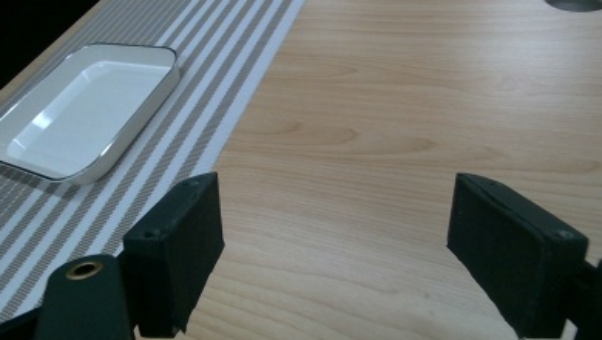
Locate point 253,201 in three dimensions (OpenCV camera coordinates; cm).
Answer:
(-3.0, 2.0, 21.5)

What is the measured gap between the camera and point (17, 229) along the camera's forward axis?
0.829 ft

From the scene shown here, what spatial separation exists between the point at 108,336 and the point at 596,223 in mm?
204

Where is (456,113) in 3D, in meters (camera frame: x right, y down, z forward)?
(0.101, -0.037, 0.215)

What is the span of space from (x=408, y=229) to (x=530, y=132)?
0.096 meters

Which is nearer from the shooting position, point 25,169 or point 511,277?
point 511,277

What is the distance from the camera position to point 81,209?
0.248 metres

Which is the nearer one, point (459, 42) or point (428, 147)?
point (428, 147)

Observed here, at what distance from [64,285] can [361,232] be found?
0.148 m

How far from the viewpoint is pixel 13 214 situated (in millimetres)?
263

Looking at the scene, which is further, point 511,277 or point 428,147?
point 428,147

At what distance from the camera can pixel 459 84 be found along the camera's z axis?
0.749ft

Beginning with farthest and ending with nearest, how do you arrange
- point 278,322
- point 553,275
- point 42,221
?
point 42,221, point 278,322, point 553,275

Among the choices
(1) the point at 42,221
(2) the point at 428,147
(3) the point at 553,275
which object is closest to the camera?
(3) the point at 553,275

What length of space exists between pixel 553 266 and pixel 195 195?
0.077 metres

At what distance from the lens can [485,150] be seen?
0.640 feet

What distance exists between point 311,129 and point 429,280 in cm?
12.6

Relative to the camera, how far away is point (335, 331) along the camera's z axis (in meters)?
0.161

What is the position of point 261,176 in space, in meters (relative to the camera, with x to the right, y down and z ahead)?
(-0.026, 0.005, 0.225)

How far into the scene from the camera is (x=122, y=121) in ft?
0.972

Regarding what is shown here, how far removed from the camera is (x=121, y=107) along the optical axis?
308 mm

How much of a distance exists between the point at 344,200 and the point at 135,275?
0.145m

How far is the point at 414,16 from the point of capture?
0.926ft
